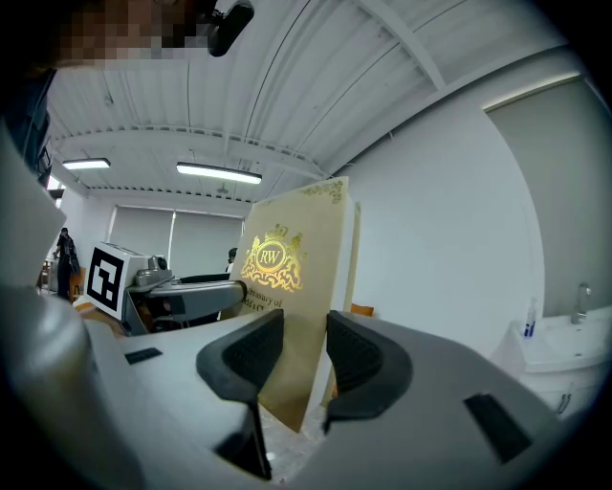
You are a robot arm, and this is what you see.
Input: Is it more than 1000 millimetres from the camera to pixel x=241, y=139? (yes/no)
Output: Yes.
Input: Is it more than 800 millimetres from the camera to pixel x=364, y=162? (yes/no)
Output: Yes.
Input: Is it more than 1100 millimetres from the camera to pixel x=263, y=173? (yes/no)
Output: Yes.
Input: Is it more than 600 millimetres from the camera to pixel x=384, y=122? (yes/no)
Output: Yes.
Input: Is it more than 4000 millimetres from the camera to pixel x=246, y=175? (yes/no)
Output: No.
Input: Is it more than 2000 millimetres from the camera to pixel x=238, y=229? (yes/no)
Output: Yes.
